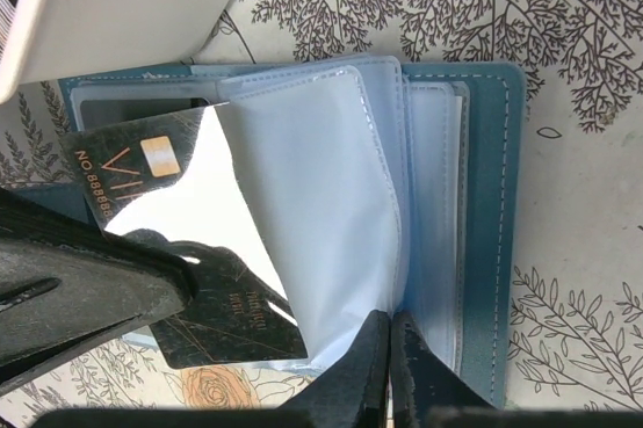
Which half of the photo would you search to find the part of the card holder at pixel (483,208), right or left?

right

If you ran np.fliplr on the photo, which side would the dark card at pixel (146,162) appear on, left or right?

right

